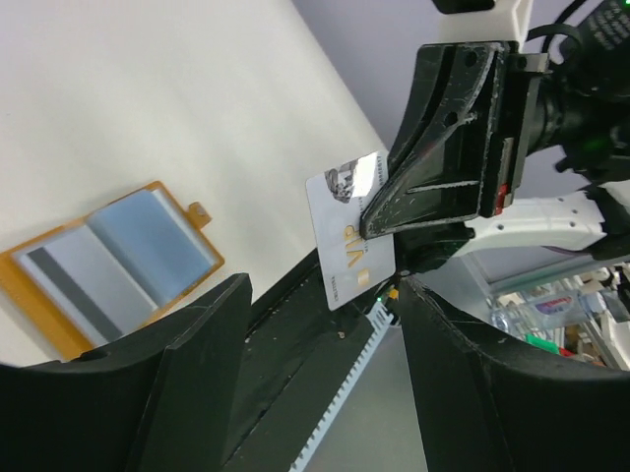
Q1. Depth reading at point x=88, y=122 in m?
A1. 0.348 m

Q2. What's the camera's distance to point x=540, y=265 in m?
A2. 0.734 m

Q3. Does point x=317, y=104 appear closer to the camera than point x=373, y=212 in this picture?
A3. no

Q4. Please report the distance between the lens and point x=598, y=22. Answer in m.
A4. 0.225 m

